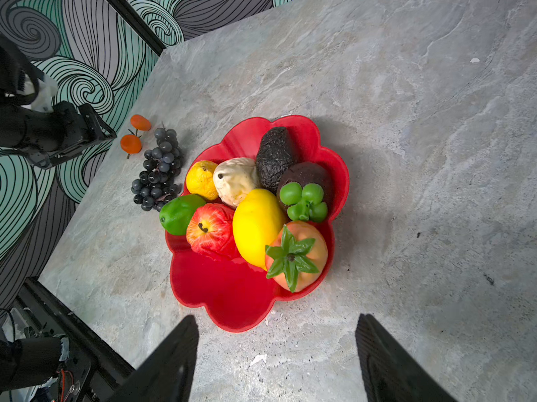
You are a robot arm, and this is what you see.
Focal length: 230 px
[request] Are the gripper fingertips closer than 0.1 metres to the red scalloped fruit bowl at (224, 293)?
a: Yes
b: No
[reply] b
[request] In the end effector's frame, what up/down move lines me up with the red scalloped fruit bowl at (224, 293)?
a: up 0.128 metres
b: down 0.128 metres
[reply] b
